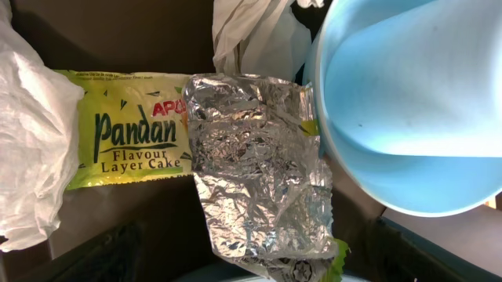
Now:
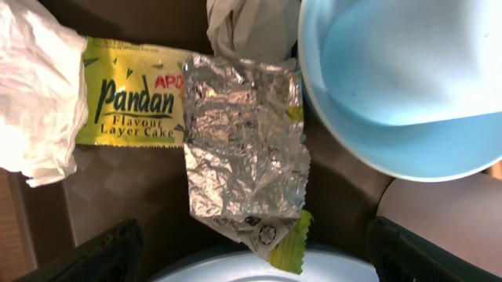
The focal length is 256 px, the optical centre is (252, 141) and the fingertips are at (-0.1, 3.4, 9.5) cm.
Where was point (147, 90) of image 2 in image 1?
[146, 119]
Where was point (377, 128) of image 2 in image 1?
[378, 156]
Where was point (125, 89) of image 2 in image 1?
[121, 121]
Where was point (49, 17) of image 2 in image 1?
[37, 59]
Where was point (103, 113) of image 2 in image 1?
[102, 150]
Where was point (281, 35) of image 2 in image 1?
[287, 62]
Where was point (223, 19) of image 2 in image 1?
[232, 49]
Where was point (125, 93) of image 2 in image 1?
[121, 126]
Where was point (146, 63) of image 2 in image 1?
[140, 92]
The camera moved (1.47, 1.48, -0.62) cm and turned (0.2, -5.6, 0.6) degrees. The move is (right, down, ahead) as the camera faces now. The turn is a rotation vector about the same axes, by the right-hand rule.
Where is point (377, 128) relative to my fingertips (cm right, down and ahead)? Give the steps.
Match in image 1: (378, 156)
Lens distortion: small
With the camera's turn undone = (378, 156) rotated by (-0.2, 5.6, -0.6) degrees = (411, 156)
Parallax in x = 411 − 377 = 34 px
Pixels from centre = 411 − 252 = 159 px
Depth = (focal length × move right − pixels from centre × move ahead) ÷ parallax = (256 × 1.47 − 159 × (-0.62)) ÷ 34 = (376.32 − (-98.58)) ÷ 34 = 474.9 ÷ 34 = 14.0 cm
Right of the camera = (x − centre x) × depth ÷ focal length = (377 − 252) × 14.0 ÷ 256 = 6.8 cm
Down from the camera = (y − centre y) × depth ÷ focal length = (128 − 141) × 14.0 ÷ 256 = -0.7 cm
From the fingertips = (right, down, depth) − fingertips = (6.8, -0.7, 14.0) − (-0.1, 3.4, 9.5) = (6.9, -4.1, 4.5) cm
Is that point where the fingertips would close? no
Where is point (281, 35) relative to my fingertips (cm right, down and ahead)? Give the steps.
Match in image 1: (287, 62)
Lens distortion: small
With the camera's turn undone = (287, 62) rotated by (-0.2, 5.6, -0.6) degrees = (312, 61)
Parallax in x = 312 − 281 = 31 px
Pixels from centre = 312 − 252 = 60 px
Depth = (focal length × move right − pixels from centre × move ahead) ÷ parallax = (256 × 1.47 − 60 × (-0.62)) ÷ 31 = (376.32 − (-37.2)) ÷ 31 = 413.52 ÷ 31 = 13.3 cm
Right of the camera = (x − centre x) × depth ÷ focal length = (281 − 252) × 13.3 ÷ 256 = 1.5 cm
Down from the camera = (y − centre y) × depth ÷ focal length = (35 − 141) × 13.3 ÷ 256 = -5.5 cm
From the fingertips = (right, down, depth) − fingertips = (1.5, -5.5, 13.3) − (-0.1, 3.4, 9.5) = (1.6, -8.9, 3.8) cm
Is that point where the fingertips would close? no
